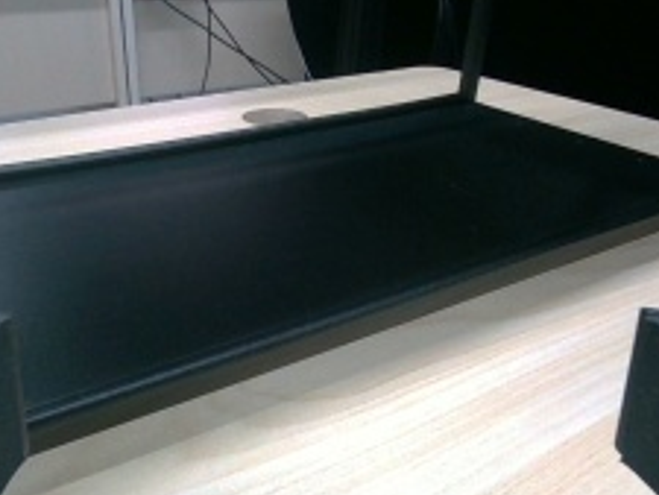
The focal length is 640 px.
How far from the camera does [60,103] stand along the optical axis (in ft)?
4.523

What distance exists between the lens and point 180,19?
4.798 feet

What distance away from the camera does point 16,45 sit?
1.280 meters

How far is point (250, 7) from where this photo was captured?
5.079ft

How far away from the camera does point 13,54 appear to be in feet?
4.207

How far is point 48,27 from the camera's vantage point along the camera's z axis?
1.296m
